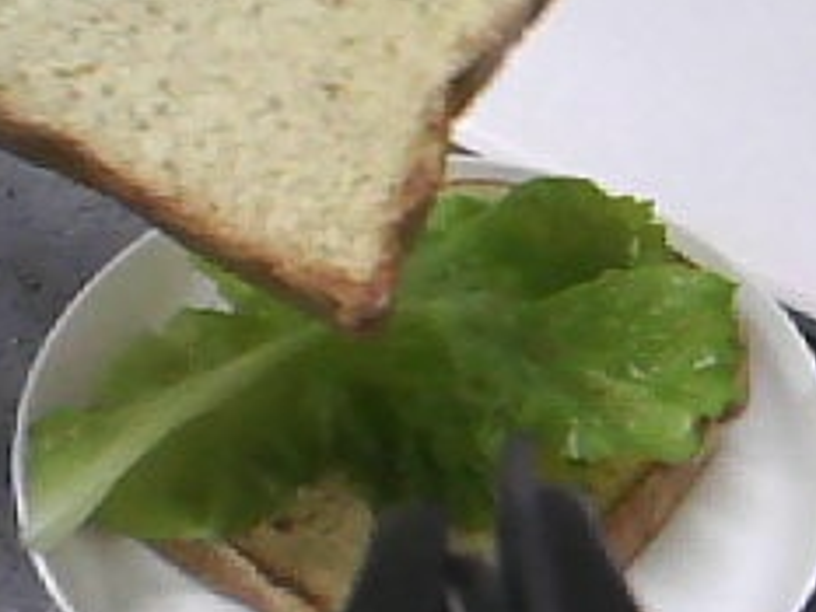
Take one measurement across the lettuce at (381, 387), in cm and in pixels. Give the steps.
Real size ≈ 15.8 cm
Opposite edges: (29, 503), (718, 277)
Apparent size = √((718 − 29)² + (503 − 277)²) = 725 px
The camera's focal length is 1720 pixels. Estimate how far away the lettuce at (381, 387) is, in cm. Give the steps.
Depth = focal length × real size ÷ apparent size = 1720 × 15.8 ÷ 725 = 37.5 cm
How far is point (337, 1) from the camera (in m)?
0.282
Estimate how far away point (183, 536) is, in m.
0.361
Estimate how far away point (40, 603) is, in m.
0.369
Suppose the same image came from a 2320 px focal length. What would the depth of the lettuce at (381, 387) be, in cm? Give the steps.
Depth = focal length × real size ÷ apparent size = 2320 × 15.8 ÷ 725 = 50.6 cm
